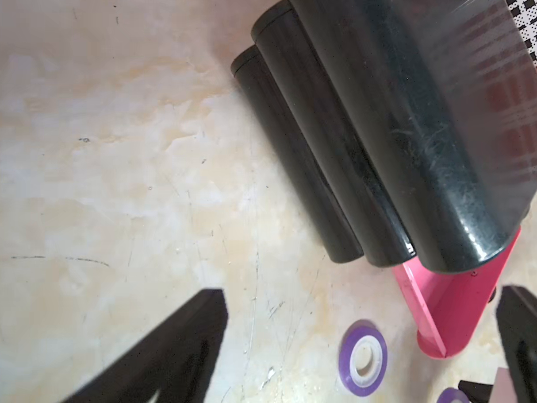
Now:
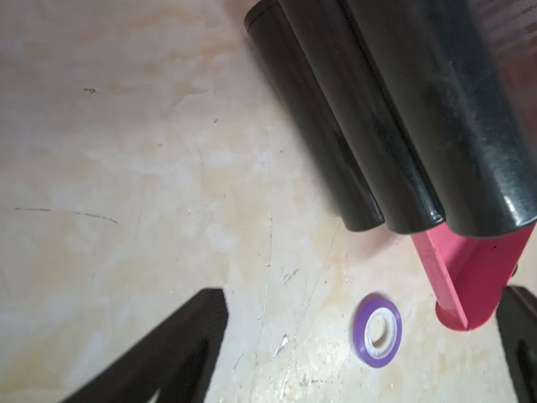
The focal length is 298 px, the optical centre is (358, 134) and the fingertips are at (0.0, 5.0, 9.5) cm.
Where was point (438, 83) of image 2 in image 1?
[400, 136]
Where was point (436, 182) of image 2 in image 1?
[406, 222]
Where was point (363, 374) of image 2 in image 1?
[350, 402]
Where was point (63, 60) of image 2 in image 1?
[59, 113]
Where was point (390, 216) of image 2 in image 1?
[369, 250]
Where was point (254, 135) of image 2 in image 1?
[240, 173]
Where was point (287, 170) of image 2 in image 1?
[272, 204]
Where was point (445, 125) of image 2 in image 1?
[408, 172]
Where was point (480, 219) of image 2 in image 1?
[446, 257]
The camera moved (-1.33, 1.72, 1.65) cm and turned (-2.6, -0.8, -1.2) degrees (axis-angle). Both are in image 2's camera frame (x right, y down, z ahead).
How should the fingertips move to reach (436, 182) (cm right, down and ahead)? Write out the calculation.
In image 1: (406, 222)
Lens distortion: small
With the camera's turn undone = (406, 222) rotated by (2.6, 0.8, 1.2) degrees = (408, 209)
Disparity in x = 408 - 436 = -28 px
Pixels from centre = 408 - 358 = 50 px
Depth = (focal length * move right - pixels from centre * move ahead) / disparity = (298 * (-1.33) - 50 * 1.65) / (-28) = (-396.34 - 82.5) / (-28) = -478.84 / (-28) = 17.1 cm
Right of the camera ~ 4.5 cm
Down from the camera ~ 2.6 cm
Offset = (right, down, depth) - fingertips = (4.5, 2.6, 17.1) - (0.0, 5.0, 9.5) = (4.5, -2.4, 7.6) cm
Between the fingers? no
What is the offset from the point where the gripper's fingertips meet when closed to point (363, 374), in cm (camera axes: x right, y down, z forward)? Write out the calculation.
In image 1: (350, 402)
Lens distortion: small
With the camera's turn undone = (350, 402) rotated by (2.6, 0.8, 1.2) degrees = (349, 378)
Disparity in x = 349 - 363 = -14 px
Pixels from centre = 349 - 358 = -9 px
Depth = (focal length * move right - pixels from centre * move ahead) / disparity = (298 * (-1.33) - (-9) * 1.65) / (-14) = (-396.34 - (-14.85)) / (-14) = -381.49 / (-14) = 27.2 cm
Right of the camera ~ 0.5 cm
Down from the camera ~ 20.6 cm
Offset = (right, down, depth) - fingertips = (0.5, 20.6, 27.2) - (0.0, 5.0, 9.5) = (0.5, 15.6, 17.7) cm
Between the fingers? no
